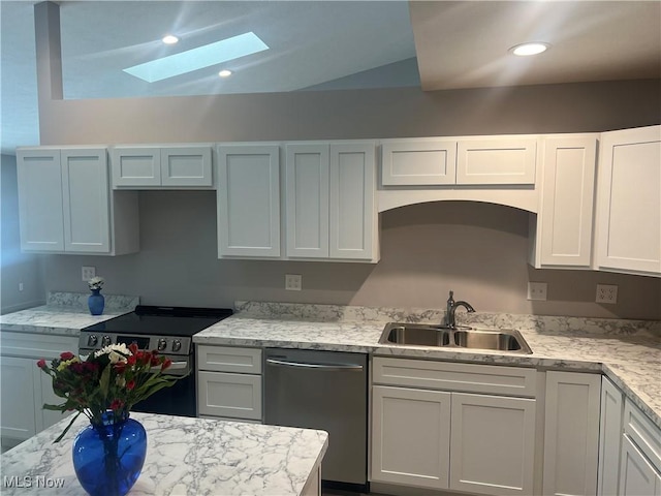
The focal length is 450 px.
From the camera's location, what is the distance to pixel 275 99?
3.11 metres

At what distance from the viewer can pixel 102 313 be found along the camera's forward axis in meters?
3.26

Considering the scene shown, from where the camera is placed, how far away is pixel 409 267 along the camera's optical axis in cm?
298

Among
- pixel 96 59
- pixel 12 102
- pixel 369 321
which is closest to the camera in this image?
pixel 369 321

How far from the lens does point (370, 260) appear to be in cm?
274

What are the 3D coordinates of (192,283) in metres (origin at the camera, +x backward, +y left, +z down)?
(-3.32, 1.02, 0.26)

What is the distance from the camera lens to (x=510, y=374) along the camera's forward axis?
233 centimetres

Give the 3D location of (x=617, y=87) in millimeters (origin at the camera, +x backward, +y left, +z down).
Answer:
(-2645, -1686, -945)

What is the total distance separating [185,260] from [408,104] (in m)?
1.92

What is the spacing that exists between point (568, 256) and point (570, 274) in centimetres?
35

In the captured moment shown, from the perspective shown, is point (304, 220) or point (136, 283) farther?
point (136, 283)

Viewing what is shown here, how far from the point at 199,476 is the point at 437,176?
1969mm

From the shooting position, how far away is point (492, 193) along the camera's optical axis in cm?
254

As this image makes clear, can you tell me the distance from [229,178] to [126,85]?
2138 millimetres

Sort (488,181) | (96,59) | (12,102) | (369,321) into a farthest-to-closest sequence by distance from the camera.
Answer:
(12,102) → (96,59) → (369,321) → (488,181)

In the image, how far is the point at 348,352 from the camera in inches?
99.0

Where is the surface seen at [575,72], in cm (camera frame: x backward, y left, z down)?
(-251, -137, -98)

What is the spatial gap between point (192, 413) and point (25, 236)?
69.1 inches

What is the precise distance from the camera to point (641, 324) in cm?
269

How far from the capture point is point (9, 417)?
3059 mm

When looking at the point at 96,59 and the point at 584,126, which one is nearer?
the point at 584,126

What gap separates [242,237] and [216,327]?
60 centimetres
